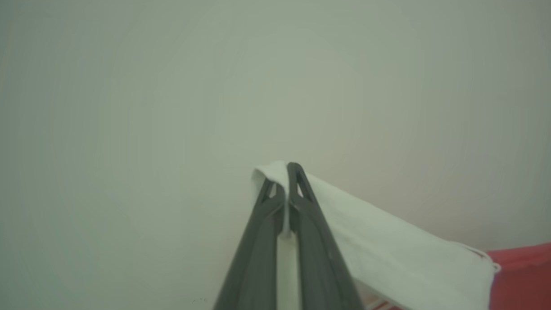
> Pixel (43, 112) is how far from the camera? Answer in a sentence.
The photo places pixel (43, 112) at a depth of 18.3 centimeters.
> Camera-to-pixel (37, 220) range? Answer in a sentence.
The distance from the camera to pixel (37, 220) is 18.8 centimeters.
> What's the z-distance of pixel (411, 27) from the camera? Answer in a sentence.
In this image, the depth of pixel (411, 27) is roughly 28.5 centimeters.
> Pixel (41, 66) is how far from the camera? Answer in a sentence.
The z-distance from the camera to pixel (41, 66) is 18.0 centimeters.
